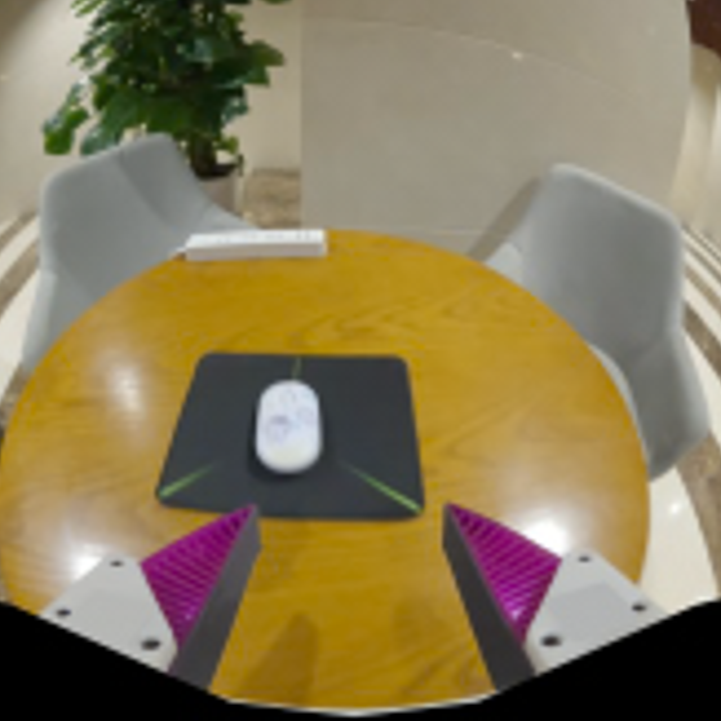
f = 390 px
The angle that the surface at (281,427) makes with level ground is 5°.
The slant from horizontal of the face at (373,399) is 2°.
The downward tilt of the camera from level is 45°.
